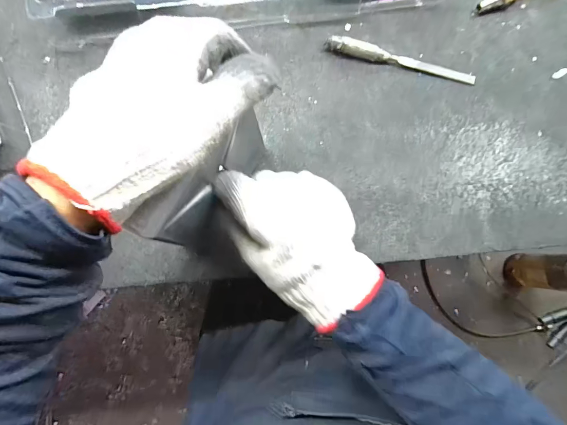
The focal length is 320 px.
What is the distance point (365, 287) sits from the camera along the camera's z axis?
26.3cm

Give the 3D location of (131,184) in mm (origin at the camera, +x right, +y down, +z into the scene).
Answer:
(-81, -15, 173)

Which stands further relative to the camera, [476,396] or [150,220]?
[476,396]

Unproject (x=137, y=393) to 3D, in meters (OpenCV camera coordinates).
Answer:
(-0.464, 0.579, 1.028)

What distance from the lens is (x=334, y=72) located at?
0.373 metres

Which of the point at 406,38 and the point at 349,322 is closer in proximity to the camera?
the point at 349,322

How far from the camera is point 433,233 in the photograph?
35.4 centimetres

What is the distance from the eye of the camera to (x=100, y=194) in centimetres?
16.5

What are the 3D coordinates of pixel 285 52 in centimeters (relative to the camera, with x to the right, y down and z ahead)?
(0.2, -18.6, 37.4)

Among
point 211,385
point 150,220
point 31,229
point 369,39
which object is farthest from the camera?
point 211,385

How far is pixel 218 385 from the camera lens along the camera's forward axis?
0.416 m

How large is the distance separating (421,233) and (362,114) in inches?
5.85

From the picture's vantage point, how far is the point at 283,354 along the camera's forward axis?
41.6cm

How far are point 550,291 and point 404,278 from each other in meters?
0.425

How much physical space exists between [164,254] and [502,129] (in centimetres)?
40.6

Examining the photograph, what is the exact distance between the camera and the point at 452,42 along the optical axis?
386mm

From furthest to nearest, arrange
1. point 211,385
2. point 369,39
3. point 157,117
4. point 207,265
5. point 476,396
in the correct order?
point 211,385 → point 369,39 → point 207,265 → point 476,396 → point 157,117

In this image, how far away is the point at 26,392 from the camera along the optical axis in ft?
0.613

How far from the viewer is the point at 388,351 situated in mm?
250

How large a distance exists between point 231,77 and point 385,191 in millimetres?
222

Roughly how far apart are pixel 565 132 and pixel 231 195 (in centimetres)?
40.3

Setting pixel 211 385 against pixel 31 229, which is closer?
pixel 31 229

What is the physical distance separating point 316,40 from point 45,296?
0.361 meters
